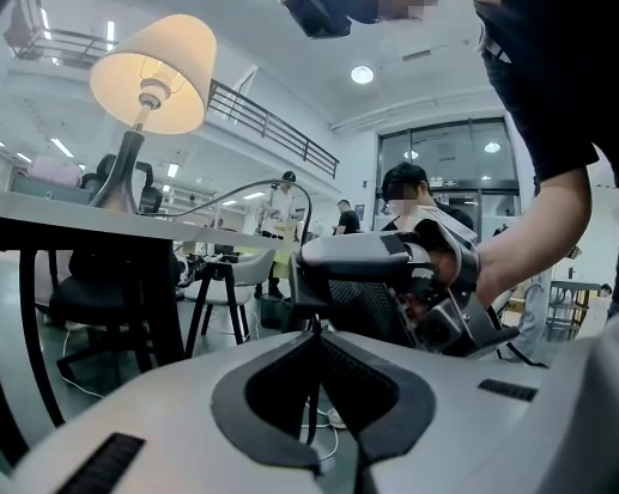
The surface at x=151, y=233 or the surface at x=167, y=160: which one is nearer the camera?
The surface at x=151, y=233
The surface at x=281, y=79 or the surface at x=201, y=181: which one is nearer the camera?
The surface at x=201, y=181
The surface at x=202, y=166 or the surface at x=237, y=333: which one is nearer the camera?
The surface at x=237, y=333
